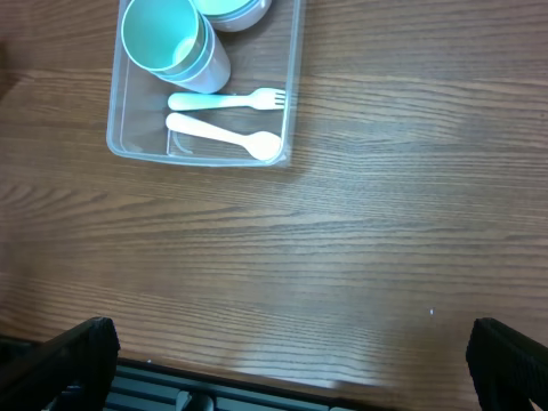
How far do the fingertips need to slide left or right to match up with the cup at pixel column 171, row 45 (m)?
0.122 left

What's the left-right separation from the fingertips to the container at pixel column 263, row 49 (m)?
0.031 left

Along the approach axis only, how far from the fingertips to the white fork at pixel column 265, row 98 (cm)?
36.5

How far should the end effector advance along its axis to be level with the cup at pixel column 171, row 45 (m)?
0.346

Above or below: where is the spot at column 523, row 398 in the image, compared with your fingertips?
Below

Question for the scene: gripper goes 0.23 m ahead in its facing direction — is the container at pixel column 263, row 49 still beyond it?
Yep

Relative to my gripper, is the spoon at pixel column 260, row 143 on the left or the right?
left

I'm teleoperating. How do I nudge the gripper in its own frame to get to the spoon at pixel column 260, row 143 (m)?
0.032 left, then 0.043 down, then 0.345 forward

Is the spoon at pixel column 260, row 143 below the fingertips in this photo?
Nope

